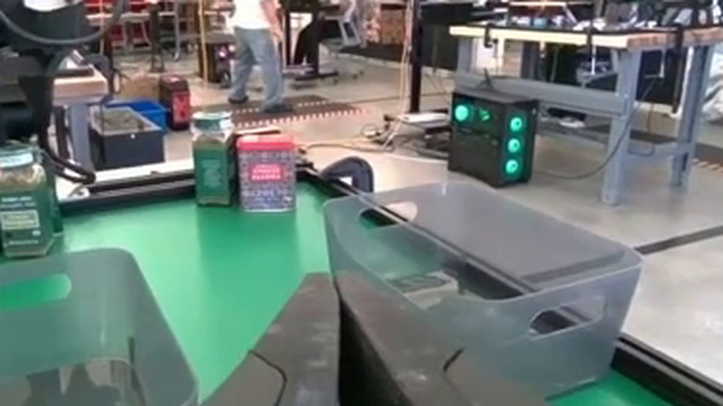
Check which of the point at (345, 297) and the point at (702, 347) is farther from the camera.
point at (702, 347)
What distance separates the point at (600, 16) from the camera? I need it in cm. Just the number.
333.5
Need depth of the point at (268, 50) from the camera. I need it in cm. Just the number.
429.9
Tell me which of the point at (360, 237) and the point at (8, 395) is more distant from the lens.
point at (360, 237)
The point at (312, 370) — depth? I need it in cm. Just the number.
7.0
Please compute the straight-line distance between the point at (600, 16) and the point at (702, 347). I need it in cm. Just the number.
186.5
